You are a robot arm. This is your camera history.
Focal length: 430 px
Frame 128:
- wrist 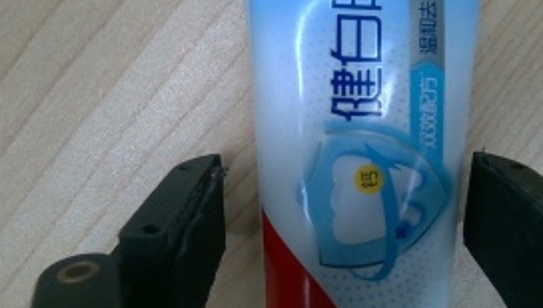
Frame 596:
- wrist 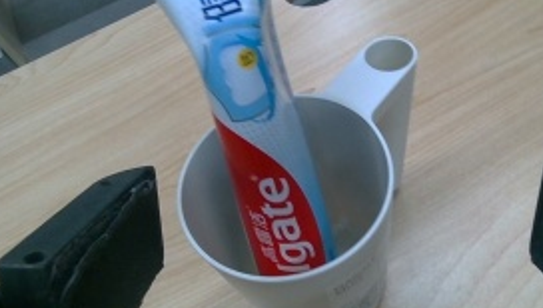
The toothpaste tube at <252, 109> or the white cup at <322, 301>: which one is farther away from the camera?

the white cup

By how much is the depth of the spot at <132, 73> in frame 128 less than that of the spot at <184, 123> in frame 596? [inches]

8.1 inches

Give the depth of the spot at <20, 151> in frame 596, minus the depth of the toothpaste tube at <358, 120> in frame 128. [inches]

9.7 inches

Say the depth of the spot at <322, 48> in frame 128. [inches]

3.4 inches

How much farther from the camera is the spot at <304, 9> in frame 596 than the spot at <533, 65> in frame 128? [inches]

10.4 inches

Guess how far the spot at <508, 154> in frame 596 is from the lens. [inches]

9.6 inches

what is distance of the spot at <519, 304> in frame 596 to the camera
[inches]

7.8 inches

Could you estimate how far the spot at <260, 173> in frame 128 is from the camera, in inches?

3.6 inches

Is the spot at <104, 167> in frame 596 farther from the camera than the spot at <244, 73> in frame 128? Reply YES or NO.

YES

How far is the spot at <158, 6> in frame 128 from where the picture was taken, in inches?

4.2 inches

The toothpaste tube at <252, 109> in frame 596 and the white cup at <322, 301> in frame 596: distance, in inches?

2.8 inches

